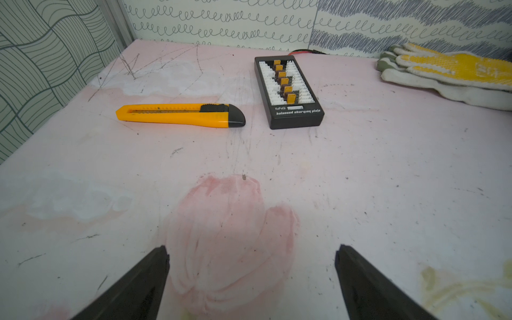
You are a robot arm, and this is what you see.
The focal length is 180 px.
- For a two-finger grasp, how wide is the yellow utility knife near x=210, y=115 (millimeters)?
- 27 millimeters
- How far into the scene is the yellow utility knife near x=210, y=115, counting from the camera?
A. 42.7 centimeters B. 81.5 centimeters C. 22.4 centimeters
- C.
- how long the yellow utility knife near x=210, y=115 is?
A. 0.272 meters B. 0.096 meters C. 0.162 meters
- C.
